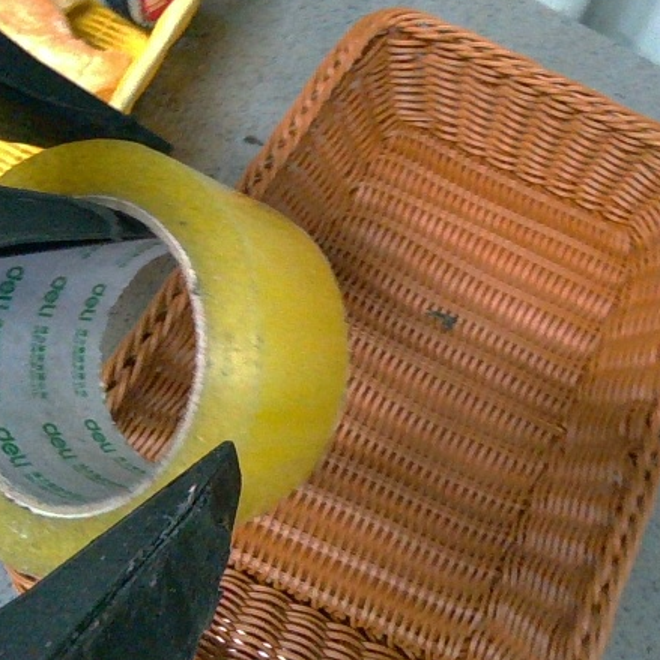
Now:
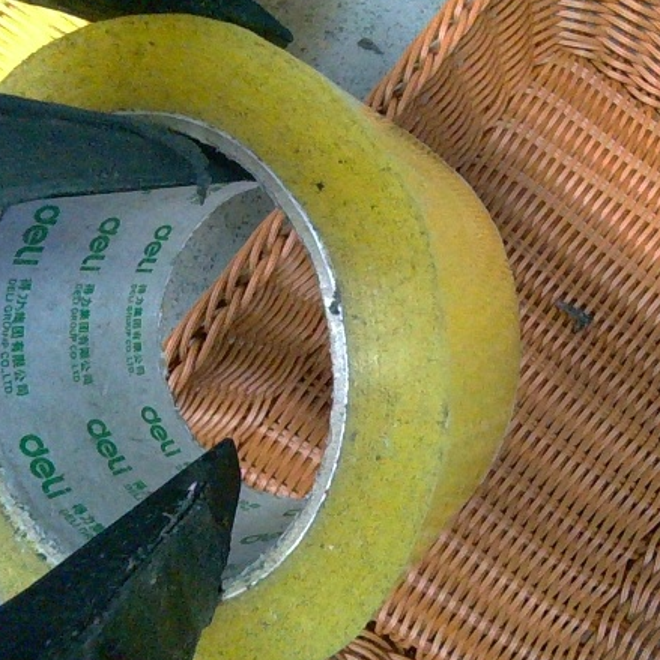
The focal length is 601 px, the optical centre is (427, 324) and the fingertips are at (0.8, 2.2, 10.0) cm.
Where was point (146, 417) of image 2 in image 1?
[89, 425]
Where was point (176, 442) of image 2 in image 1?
[113, 444]
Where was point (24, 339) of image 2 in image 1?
out of view
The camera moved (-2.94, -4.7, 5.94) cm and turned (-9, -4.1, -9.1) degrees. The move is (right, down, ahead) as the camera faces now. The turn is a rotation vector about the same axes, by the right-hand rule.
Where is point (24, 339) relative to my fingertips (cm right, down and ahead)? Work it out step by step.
Match in image 1: out of view, so can't triangulate
Depth ≈ 12.4 cm
Right of the camera = (x - centre x) · depth / focal length = (24 - 427) · 12.4 / 601 = -8.3 cm
Down from the camera = (y - centre y) · depth / focal length = (339 - 324) · 12.4 / 601 = 0.3 cm
From the fingertips = (right, down, depth) - fingertips = (-8.3, 0.3, 12.4) - (0.8, 2.2, 10.0) = (-9.1, -1.9, 2.4) cm
Would closing now pinch that exact spot? no
